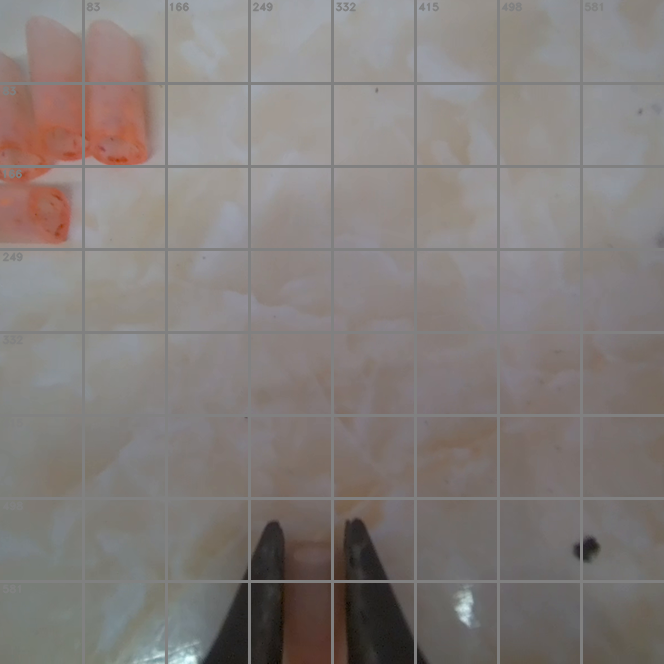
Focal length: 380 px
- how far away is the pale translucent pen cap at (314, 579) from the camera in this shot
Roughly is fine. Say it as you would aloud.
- ten centimetres
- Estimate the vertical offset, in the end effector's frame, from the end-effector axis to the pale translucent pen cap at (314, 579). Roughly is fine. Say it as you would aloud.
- one centimetre down
